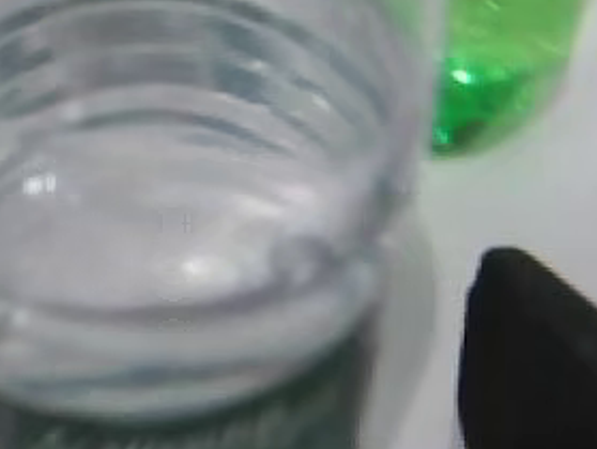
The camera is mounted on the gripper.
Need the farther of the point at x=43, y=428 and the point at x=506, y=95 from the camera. point at x=506, y=95
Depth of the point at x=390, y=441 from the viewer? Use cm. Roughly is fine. 17
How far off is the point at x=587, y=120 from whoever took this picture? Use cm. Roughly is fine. 22
